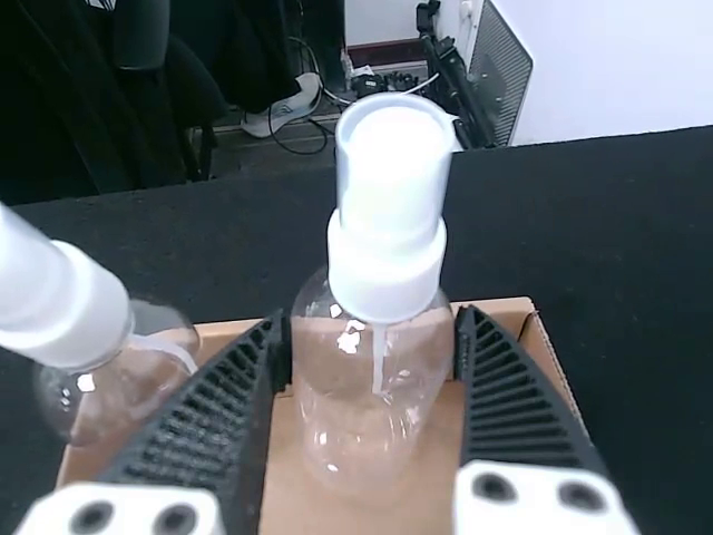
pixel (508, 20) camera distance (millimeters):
1078
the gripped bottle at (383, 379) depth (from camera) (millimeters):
125
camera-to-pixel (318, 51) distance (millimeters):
1661
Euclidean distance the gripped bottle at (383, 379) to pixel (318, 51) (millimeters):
1697
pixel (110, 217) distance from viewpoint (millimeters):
291
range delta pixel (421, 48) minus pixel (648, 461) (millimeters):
1380
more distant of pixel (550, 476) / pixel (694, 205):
pixel (694, 205)
